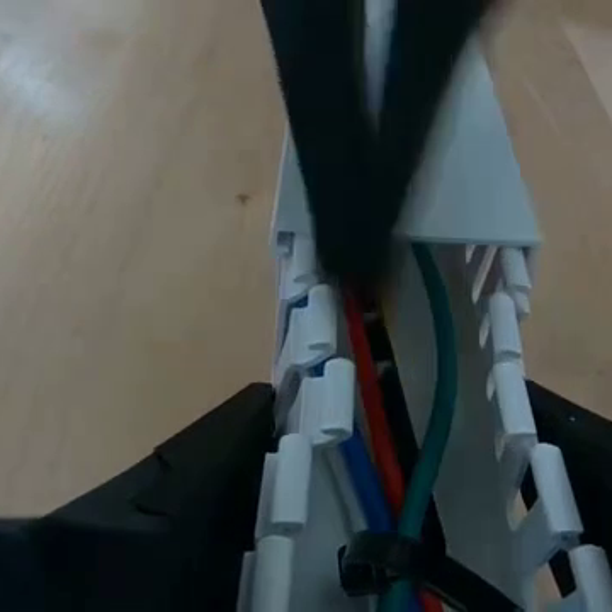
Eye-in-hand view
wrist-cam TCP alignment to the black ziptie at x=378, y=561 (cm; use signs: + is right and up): (-0.5, -1.3)
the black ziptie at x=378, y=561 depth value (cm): 8.9
